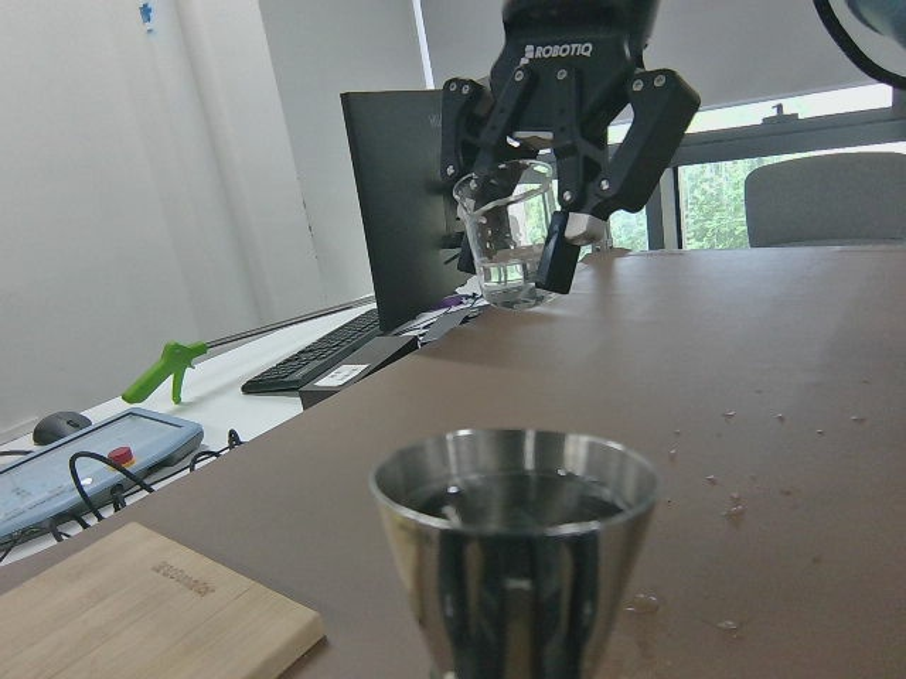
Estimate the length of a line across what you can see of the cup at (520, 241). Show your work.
True size ~ 6.7 cm
Endpoints: (497, 164), (538, 302)
Size in pixels = sqrt((538 - 497)**2 + (302 - 164)**2) = 144 px
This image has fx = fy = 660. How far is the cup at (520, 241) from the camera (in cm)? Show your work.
Depth = focal length * true size / size in pixels = 660 * 6.7 / 144 = 30.7 cm
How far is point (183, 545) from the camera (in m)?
0.532
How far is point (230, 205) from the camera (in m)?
2.480
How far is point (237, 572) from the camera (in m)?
0.483
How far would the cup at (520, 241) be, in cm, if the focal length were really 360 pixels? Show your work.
Depth = focal length * true size / size in pixels = 360 * 6.7 / 144 = 16.8 cm
